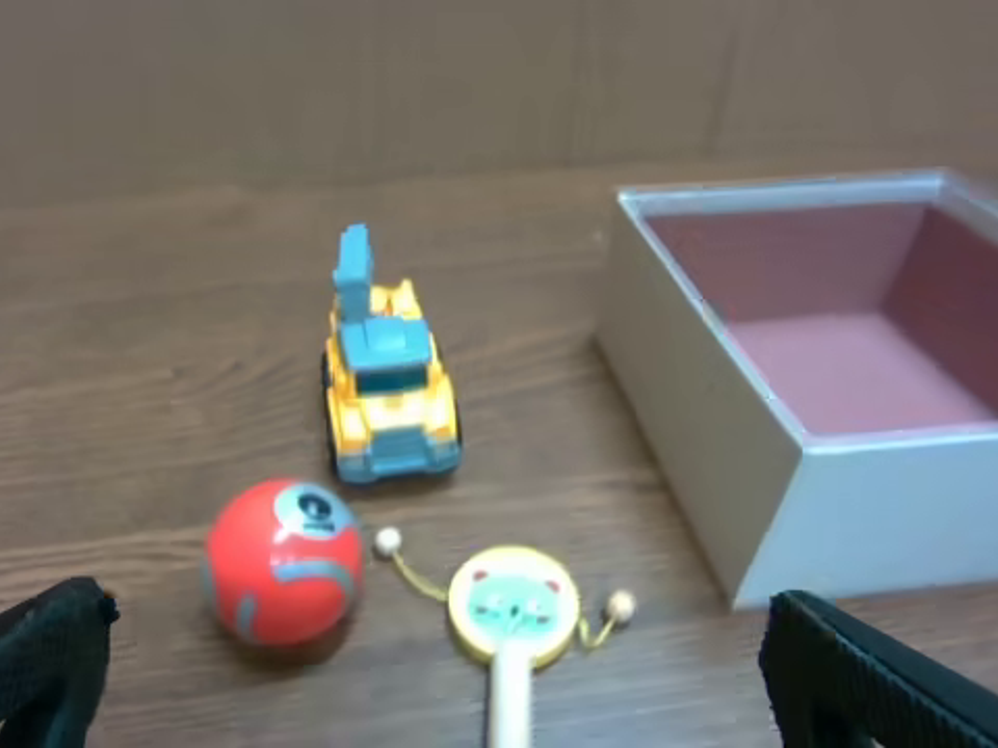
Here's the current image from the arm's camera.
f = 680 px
### Judged from the camera's view, is the sentence 'the red ball is not on the gripper's right' false or true?
true

### If a marble started at the red ball and rolled straight toward the left edge of the photo, would it cross the photo's centre line?
no

